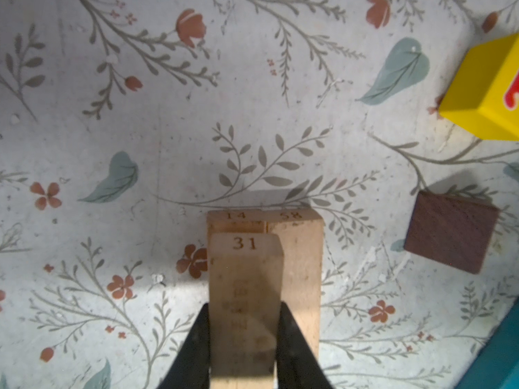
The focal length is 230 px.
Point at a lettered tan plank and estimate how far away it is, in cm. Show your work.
Position in the image: (244, 254)
Endpoints: (209, 311), (279, 311)
Size in pixels = 279 - 209 = 70 px
True size ~ 2.4 cm
Distance from the camera = focal length * true size / size in pixels = 230 * 2.4 / 70 = 7.9 cm
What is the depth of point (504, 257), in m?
0.128
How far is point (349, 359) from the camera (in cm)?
13.2
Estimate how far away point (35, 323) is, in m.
0.109
